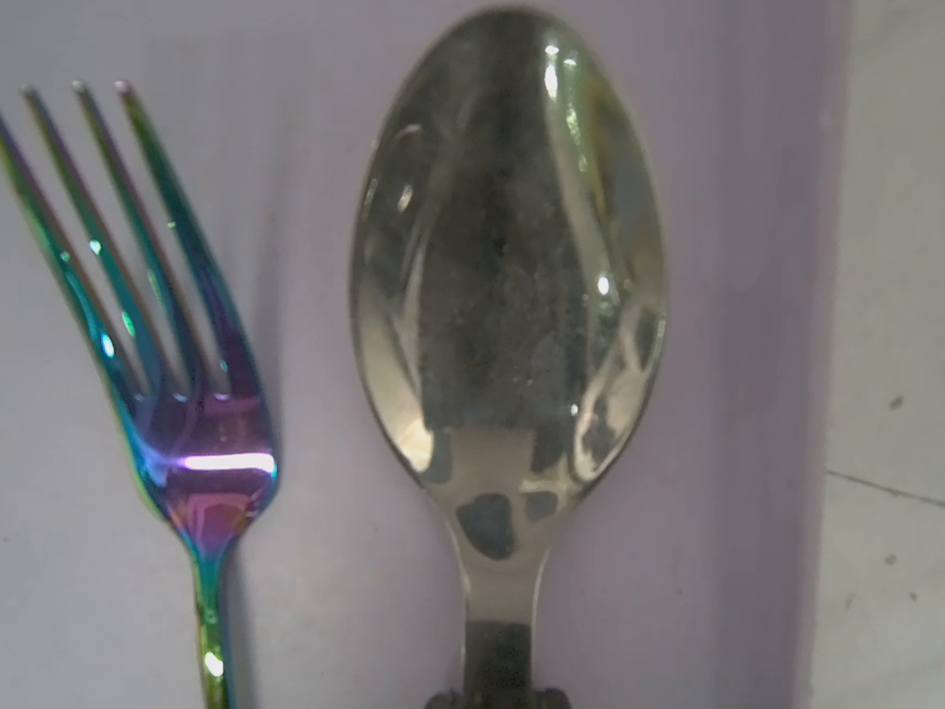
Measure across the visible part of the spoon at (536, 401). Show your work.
Physical size ≈ 4.1 cm
Opposite edges: (363, 384), (641, 412)
Apparent size = √((641 − 363)² + (412 − 384)²) = 279 px
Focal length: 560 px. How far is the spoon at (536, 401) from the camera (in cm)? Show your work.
Depth = focal length × physical size / apparent size = 560 × 4.1 / 279 = 8.2 cm
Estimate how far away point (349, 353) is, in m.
0.083
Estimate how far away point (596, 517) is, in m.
0.089
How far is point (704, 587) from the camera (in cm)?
9.1
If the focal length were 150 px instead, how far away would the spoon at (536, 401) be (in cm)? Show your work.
Depth = focal length × physical size / apparent size = 150 × 4.1 / 279 = 2.2 cm
